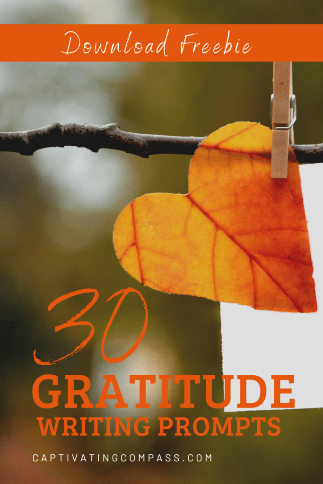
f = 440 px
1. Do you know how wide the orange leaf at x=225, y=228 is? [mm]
Best guess: 112 mm.
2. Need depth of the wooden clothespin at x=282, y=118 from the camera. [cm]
Roughly 23.6 cm.
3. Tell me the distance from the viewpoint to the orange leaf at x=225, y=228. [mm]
Looks like 257 mm.
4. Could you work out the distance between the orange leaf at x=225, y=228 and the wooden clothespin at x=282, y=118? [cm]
My estimate is 6.8 cm.
